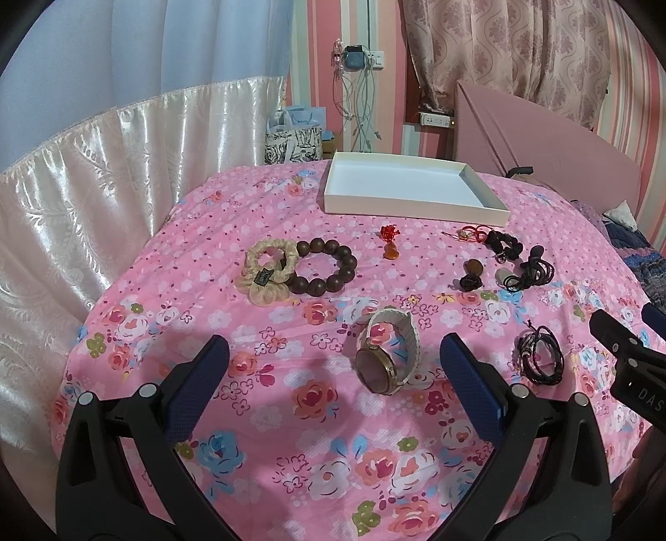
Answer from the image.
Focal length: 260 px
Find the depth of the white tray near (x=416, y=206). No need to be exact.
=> roughly 39 cm
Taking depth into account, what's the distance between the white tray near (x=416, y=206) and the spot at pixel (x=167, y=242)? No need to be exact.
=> roughly 41 cm
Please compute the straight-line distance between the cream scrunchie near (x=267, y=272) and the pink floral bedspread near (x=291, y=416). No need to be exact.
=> roughly 16 cm
